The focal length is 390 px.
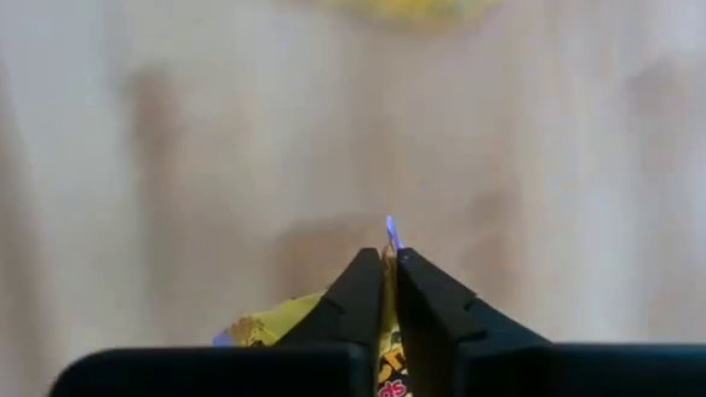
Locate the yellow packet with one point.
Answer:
(384, 373)

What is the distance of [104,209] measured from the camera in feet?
0.470

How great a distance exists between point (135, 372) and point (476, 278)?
0.438ft

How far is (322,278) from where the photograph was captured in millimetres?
148

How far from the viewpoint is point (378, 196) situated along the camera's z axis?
5.73 inches

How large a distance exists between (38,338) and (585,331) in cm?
20.9

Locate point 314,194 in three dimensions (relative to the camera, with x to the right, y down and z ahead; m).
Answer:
(-0.014, -0.002, 0.145)

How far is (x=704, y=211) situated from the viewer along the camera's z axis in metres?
0.150

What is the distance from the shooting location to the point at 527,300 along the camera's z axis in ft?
0.496

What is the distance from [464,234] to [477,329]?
0.288ft

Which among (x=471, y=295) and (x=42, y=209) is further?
(x=42, y=209)

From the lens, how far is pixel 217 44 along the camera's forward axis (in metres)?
0.139

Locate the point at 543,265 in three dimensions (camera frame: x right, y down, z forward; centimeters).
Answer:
(7.3, 2.6, 15.0)

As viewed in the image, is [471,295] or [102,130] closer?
[471,295]

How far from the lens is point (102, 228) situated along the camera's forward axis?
0.144m

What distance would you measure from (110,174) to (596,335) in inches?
7.64

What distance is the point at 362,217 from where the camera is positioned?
0.146m

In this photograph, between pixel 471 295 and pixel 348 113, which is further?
pixel 348 113
